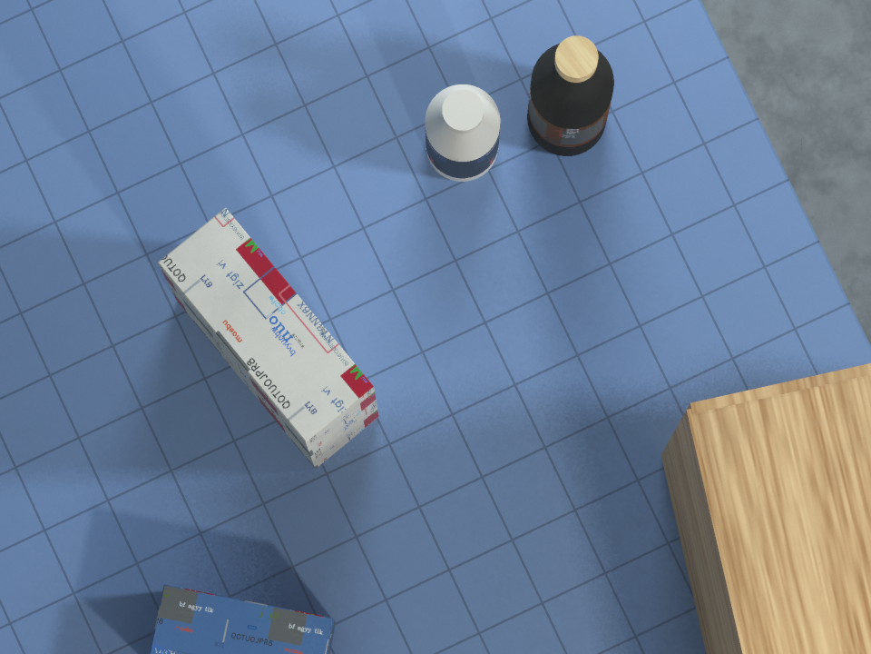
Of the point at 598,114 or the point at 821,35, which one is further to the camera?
the point at 821,35

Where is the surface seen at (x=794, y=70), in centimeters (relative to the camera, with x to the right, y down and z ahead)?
(33.7, -24.0, 367.8)

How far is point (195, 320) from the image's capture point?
9.483ft

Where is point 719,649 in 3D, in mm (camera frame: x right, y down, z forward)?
(201, 228, 2775)

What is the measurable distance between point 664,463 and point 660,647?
5.35 inches

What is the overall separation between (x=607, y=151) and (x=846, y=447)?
0.430m

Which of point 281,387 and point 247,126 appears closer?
point 281,387

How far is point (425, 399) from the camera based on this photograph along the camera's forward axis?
2.934 metres

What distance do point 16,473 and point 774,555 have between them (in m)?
0.629

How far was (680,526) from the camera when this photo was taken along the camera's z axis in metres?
2.885

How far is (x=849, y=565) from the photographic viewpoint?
8.537ft

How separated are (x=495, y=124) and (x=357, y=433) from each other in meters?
0.258

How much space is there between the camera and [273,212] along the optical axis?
2.952m

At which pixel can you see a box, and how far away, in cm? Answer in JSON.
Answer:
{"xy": [270, 338], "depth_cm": 273.7}

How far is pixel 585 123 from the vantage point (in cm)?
282.8

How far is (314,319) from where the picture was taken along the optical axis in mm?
2739

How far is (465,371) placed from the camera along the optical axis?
2936 mm

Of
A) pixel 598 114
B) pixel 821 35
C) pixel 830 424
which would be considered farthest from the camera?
pixel 821 35
